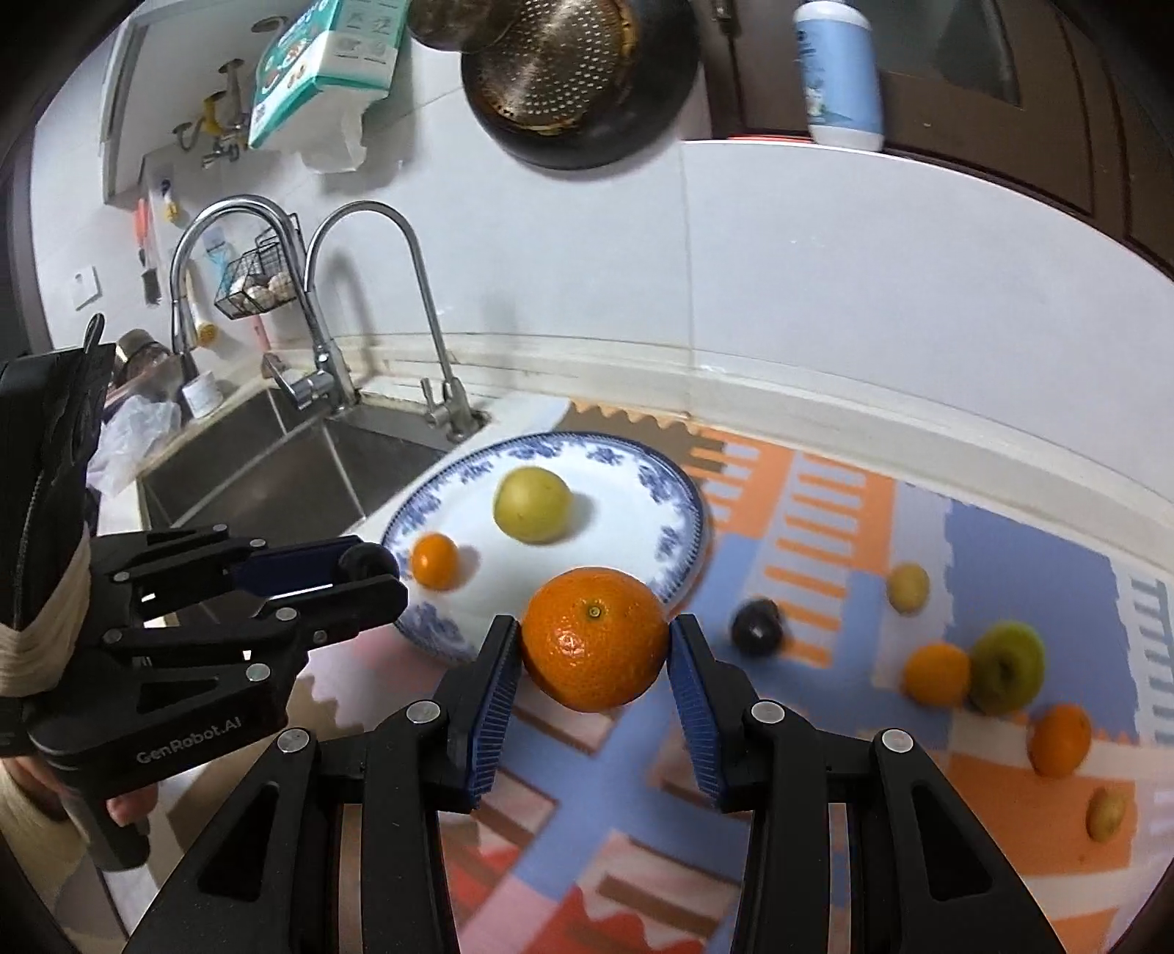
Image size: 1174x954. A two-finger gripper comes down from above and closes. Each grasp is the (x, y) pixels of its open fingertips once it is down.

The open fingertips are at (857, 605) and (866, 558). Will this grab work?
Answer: No

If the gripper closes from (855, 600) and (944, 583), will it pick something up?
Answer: Yes

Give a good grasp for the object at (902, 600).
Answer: [[870, 575], [936, 616]]

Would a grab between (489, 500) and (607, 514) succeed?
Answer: Yes

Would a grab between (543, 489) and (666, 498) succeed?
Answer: No

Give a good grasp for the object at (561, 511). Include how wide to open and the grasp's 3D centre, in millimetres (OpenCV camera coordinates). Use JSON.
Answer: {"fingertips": [[475, 511], [606, 514]], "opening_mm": 90, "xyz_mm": [-36, 5, 290]}

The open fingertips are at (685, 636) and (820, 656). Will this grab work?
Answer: Yes

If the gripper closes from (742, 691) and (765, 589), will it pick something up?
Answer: Yes

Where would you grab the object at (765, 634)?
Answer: [[708, 626], [800, 650]]

